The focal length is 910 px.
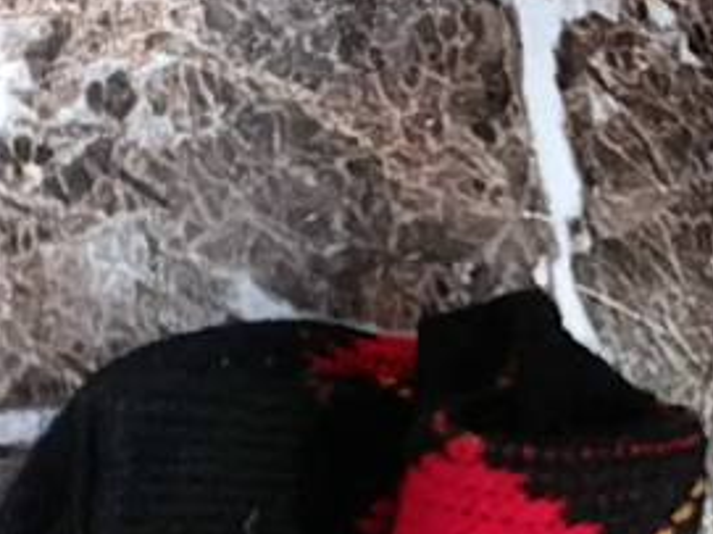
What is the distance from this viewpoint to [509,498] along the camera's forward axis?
0.068 meters

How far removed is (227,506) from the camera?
82 mm

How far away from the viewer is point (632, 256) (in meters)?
0.117

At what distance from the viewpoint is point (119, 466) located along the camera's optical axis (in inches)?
3.17

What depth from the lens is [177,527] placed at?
0.081m

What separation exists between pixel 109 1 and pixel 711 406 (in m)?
0.096

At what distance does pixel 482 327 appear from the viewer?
95 mm

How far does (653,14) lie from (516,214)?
0.038 meters

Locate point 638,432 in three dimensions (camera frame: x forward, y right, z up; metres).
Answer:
(0.074, 0.024, -0.014)

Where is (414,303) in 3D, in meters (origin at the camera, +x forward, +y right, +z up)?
(0.109, 0.007, -0.004)

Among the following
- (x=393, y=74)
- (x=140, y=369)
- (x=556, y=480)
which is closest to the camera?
(x=556, y=480)

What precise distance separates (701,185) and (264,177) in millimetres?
61

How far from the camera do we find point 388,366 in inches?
3.76

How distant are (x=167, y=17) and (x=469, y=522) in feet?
0.227

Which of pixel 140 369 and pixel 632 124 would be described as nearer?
pixel 140 369

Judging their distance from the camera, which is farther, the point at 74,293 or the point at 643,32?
the point at 643,32

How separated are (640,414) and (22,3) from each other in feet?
0.271

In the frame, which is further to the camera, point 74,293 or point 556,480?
point 74,293

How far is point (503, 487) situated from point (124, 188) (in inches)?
2.25

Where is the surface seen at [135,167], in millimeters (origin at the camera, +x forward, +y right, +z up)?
(102, -25, 12)

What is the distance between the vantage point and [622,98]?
0.392 ft

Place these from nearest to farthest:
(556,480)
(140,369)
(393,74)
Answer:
(556,480), (140,369), (393,74)

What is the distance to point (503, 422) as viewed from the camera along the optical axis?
75 millimetres
